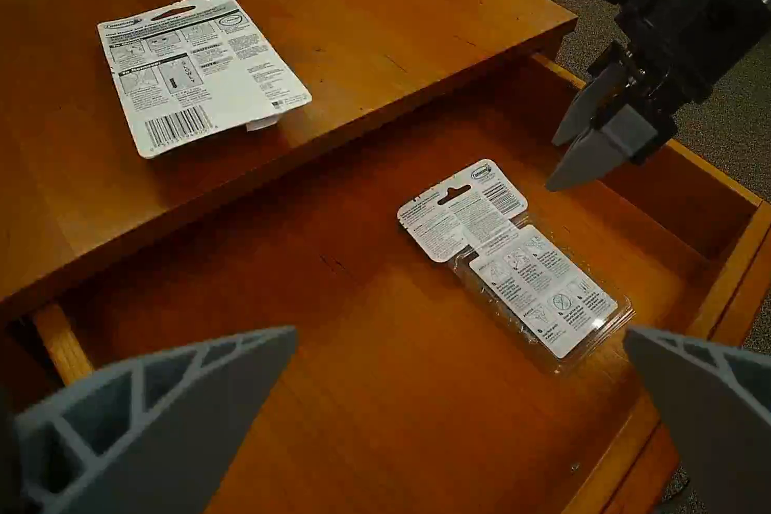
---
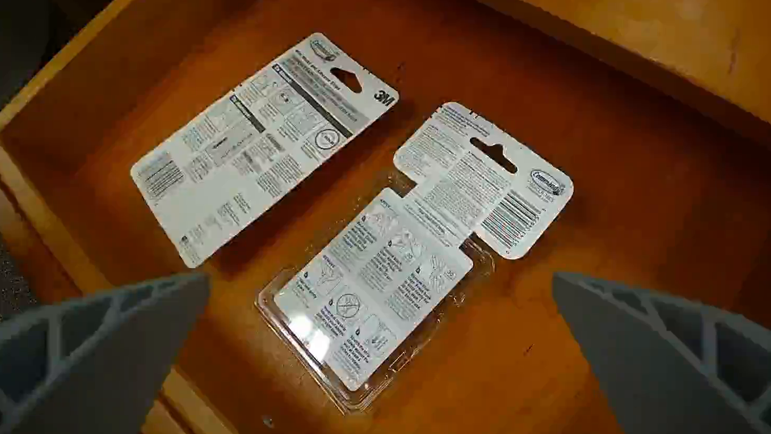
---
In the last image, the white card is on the left.
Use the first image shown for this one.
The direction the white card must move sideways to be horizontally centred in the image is left.
